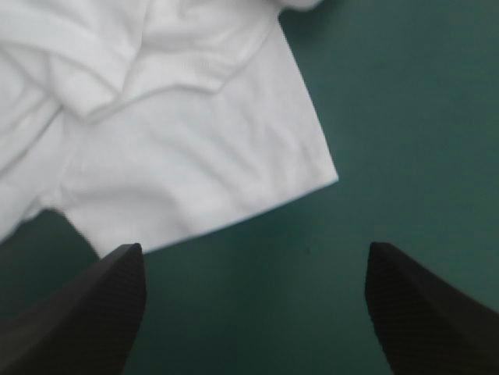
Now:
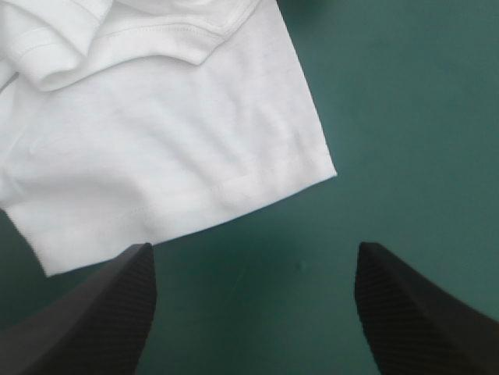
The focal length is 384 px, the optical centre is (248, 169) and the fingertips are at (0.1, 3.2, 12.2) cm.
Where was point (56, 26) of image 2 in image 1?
[94, 67]
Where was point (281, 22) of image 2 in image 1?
[287, 51]
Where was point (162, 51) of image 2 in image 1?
[184, 82]
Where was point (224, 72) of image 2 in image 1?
[239, 97]
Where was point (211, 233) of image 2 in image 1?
[234, 229]
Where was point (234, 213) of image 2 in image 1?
[252, 211]
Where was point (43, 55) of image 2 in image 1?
[85, 92]
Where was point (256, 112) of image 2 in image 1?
[267, 129]
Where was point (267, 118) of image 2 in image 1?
[278, 133]
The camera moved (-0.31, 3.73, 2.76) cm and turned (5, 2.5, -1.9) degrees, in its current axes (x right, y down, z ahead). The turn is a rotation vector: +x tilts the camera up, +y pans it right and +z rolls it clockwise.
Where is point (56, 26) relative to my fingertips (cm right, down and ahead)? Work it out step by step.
Match in image 1: (94, 67)
Lens distortion: small
Corrected for the turn = (94, 67) rotated by (-5, -2.5, 1.9) degrees = (80, 95)
Shift in y = 95 - 26 = 69 px
Pixels from centre = 95 - 169 = -74 px
Depth = (focal length * move down - pixels from centre * move ahead) / shift = (384 * 3.73 - (-74) * 2.76) / 69 = (1432.32 - (-204.24)) / 69 = 1636.56 / 69 = 23.7 cm
Right of the camera: about -11.7 cm
Down from the camera: about -8.6 cm
From the fingertips = (right, down, depth) - fingertips = (-11.7, -8.6, 23.7) - (0.1, 3.2, 12.2) = (-11.8, -11.8, 11.5) cm
Would the fingertips close on that exact spot? no
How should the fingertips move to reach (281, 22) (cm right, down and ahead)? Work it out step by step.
Match in image 1: (287, 51)
Lens distortion: small
Corrected for the turn = (287, 51) rotated by (-5, -2.5, 1.9) degrees = (273, 88)
Shift in y = 88 - 22 = 66 px
Pixels from centre = 88 - 169 = -81 px
Depth = (focal length * move down - pixels from centre * move ahead) / shift = (384 * 3.73 - (-81) * 2.76) / 66 = (1432.32 - (-223.56)) / 66 = 1655.88 / 66 = 25.1 cm
Right of the camera = (x - centre x) * depth / focal length = (281 - 248) * 25.1 / 384 = 2.2 cm
Down from the camera = (y - centre y) * depth / focal length = (22 - 169) * 25.1 / 384 = -9.6 cm
From the fingertips = (right, down, depth) - fingertips = (2.2, -9.6, 25.1) - (0.1, 3.2, 12.2) = (2.1, -12.8, 12.9) cm
Would the fingertips close on that exact spot? no
